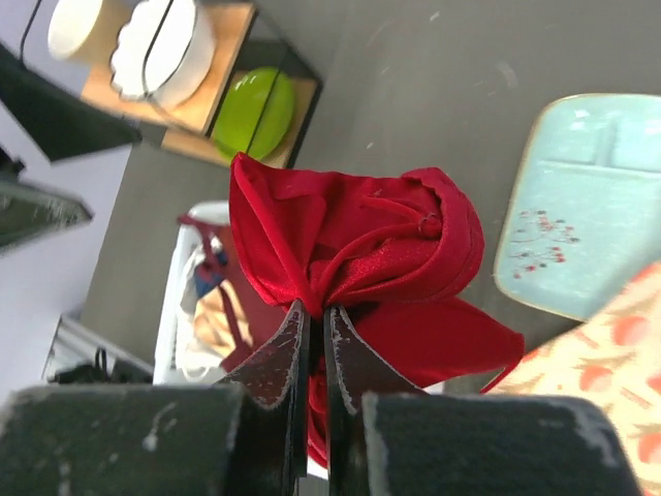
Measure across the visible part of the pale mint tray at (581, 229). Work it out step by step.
Physical span ≈ 22.0 cm
Opposite edges: (576, 318), (581, 95)
Span in the image = sqrt((581 - 576)^2 + (318 - 95)^2) = 223 px
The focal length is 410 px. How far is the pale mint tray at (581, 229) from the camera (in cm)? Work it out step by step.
Depth = focal length * physical span / span in the image = 410 * 22.0 / 223 = 40.4 cm
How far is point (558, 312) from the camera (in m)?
0.38
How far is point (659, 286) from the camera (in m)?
0.32
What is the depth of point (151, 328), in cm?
67.3
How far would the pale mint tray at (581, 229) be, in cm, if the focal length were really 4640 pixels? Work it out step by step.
Depth = focal length * physical span / span in the image = 4640 * 22.0 / 223 = 457.8 cm
